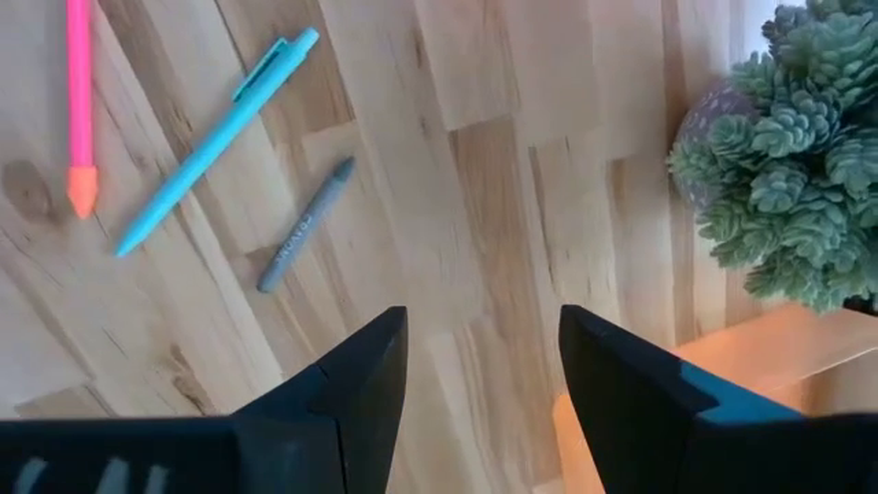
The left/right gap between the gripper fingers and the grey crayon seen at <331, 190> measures 7 cm left.
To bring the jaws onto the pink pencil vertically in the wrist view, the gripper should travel 2 cm up.
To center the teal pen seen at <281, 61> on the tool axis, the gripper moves 9 cm left and 6 cm up.
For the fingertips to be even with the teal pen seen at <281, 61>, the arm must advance 13 cm.
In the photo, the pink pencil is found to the left of the gripper.
